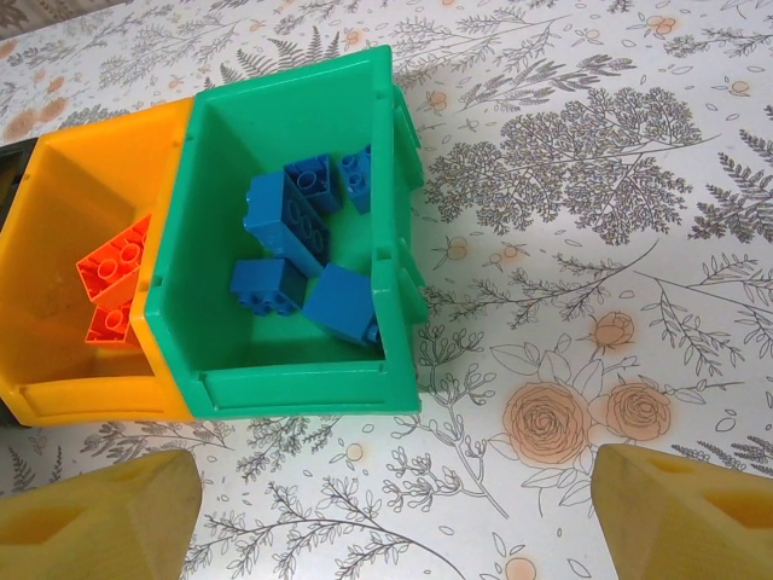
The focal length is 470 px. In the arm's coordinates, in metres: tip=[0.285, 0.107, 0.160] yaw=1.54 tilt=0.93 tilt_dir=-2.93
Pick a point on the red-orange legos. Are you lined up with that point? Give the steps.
Red-orange legos: pixel (115, 272)
Spot straight below the gripper: (488, 497)
Gap right in the image ≈ -0.202 m
Gap up in the image ≈ 0.127 m
Image right, in the arm's axes = (cos(yaw), sin(yaw)) = (cos(1.54), sin(1.54)) = (0.031, 1.000)
Image up, in the arm's axes = (-sin(yaw), cos(yaw)) = (-1.000, 0.031)
Move = gap right × image right + gap up × image up = -0.202 × (0.031, 1.000) + 0.127 × (-1.000, 0.031) = (-0.133, -0.198) m
Goal = tip + move = (0.285, 0.107) + (-0.133, -0.198) = (0.152, -0.091) m
Distance to move = √((-0.133)² + (-0.198)²) = 0.239 m
Lined up (within 0.02 m)? 0.239 ≥ 0.02, so no
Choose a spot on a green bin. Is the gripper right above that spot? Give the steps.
Green bin: pixel (290, 387)
Spot straight below the gripper: (488, 497)
Gap right in the image ≈ -0.085 m
Gap up in the image ≈ 0.049 m
Image right, in the arm's axes = (cos(yaw), sin(yaw)) = (cos(1.54), sin(1.54)) = (0.031, 1.000)
Image up, in the arm's axes = (-sin(yaw), cos(yaw)) = (-1.000, 0.031)
Move = gap right × image right + gap up × image up = -0.085 × (0.031, 1.000) + 0.049 × (-1.000, 0.031) = (-0.052, -0.083) m
Goal = tip + move = (0.285, 0.107) + (-0.052, -0.083) = (0.233, 0.024) m
Distance to move = √((-0.052)² + (-0.083)²) = 0.098 m
Lined up (within 0.02 m)? 0.098 ≥ 0.02, so no
